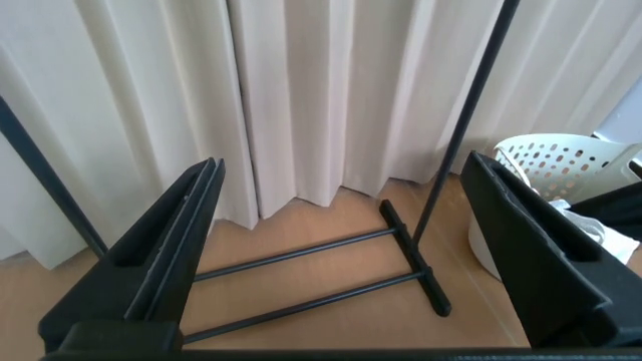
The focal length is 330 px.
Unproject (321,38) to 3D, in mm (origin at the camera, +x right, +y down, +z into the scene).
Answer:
(8, -305, 699)

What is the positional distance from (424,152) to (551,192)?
0.421 m

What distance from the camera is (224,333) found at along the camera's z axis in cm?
83.6

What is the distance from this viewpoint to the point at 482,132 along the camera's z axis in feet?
3.663

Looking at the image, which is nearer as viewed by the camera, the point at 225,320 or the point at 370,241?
the point at 225,320

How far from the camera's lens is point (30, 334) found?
32.12 inches

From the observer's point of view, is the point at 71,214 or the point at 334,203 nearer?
the point at 71,214

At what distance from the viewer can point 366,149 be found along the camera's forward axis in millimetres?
1018

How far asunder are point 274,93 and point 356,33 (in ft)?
0.803

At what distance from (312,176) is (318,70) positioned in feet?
1.163

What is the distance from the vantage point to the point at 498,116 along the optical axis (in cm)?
107.6

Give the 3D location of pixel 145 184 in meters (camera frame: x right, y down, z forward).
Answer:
(-0.449, 0.009, 0.851)

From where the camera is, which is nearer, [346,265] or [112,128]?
[112,128]

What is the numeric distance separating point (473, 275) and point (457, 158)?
43.7cm

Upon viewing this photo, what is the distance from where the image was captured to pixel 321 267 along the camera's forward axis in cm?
97.9

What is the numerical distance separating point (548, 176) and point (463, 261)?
38.4cm

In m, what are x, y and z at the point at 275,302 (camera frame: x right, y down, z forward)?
(-0.117, 0.336, 0.899)

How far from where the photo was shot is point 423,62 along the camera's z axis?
0.887 meters

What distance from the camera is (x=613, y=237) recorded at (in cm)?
65.9

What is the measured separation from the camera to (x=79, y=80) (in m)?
0.630

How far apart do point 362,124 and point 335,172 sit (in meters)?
0.179

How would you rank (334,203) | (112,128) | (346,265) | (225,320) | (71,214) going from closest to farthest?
1. (71,214)
2. (112,128)
3. (225,320)
4. (346,265)
5. (334,203)

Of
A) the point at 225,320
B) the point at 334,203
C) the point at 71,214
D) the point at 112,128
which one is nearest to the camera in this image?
the point at 71,214
